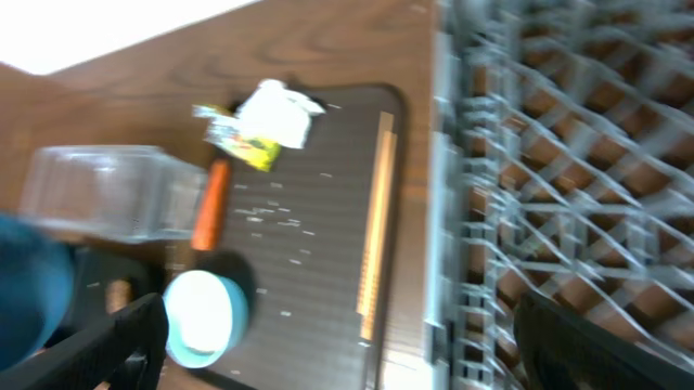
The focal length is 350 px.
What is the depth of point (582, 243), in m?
0.313
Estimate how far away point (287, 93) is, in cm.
47.0
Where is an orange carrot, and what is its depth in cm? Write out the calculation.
Position in the image: (210, 215)
Edge pixels: (201, 249), (225, 160)
Span in pixels = sqrt((225 - 201)**2 + (249 - 160)**2) = 92 px
Real span ~ 13.4 cm
Depth = focal length * real span / span in pixels = 350 * 13.4 / 92 = 51.0 cm
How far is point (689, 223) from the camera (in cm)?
28.4
